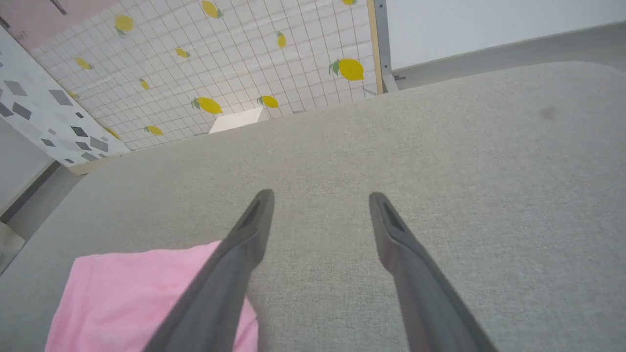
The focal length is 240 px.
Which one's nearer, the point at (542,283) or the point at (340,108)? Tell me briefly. The closer one is the point at (542,283).
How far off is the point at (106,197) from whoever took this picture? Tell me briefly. Looks like 41.3 cm.
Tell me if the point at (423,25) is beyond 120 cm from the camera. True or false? false
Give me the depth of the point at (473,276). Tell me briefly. 18.2 cm.
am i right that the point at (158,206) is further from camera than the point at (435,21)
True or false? false
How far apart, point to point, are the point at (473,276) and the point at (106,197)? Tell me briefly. Roughly 53.8 cm.
